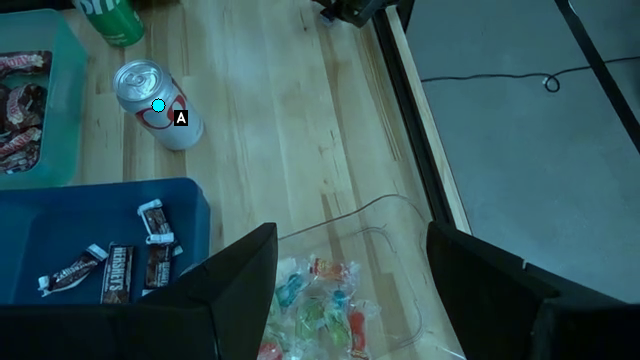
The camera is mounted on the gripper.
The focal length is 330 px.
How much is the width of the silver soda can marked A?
2.5 in
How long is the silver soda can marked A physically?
5.0 in
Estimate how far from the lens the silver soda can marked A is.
14.3 in
